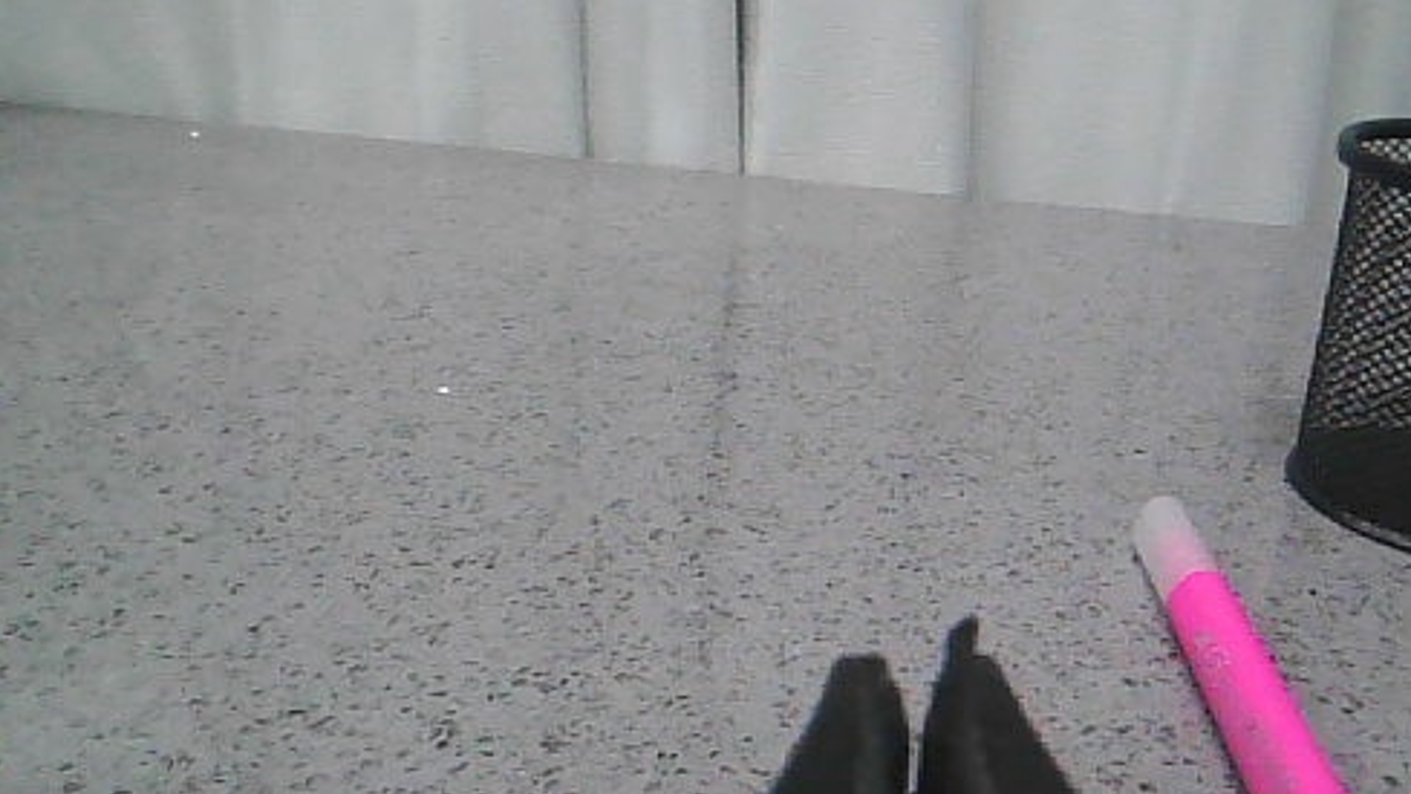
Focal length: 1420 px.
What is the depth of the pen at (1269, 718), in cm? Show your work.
Physical size: about 1.6 cm
Edge pixels: (1220, 741), (1299, 705)
Size in pixels = sqrt((1299 - 1220)^2 + (741 - 705)^2) = 87 px
Depth = focal length * physical size / size in pixels = 1420 * 1.6 / 87 = 26.1 cm
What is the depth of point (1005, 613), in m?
0.318
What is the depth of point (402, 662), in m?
0.282
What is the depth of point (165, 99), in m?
0.657
